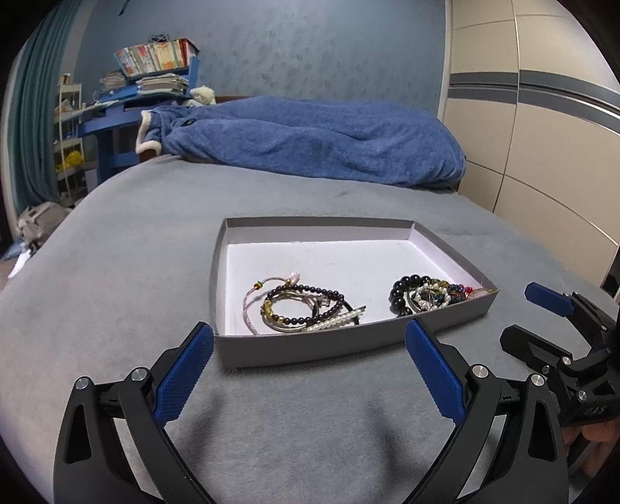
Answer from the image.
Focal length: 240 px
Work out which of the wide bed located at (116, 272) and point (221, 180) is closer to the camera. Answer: The wide bed located at (116, 272)
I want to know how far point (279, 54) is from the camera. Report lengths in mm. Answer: 1197 mm
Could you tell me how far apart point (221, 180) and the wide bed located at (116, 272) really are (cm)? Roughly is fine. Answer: 44 cm
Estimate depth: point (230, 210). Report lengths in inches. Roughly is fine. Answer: 16 in
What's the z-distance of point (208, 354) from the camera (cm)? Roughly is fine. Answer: 10 cm
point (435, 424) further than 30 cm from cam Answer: No
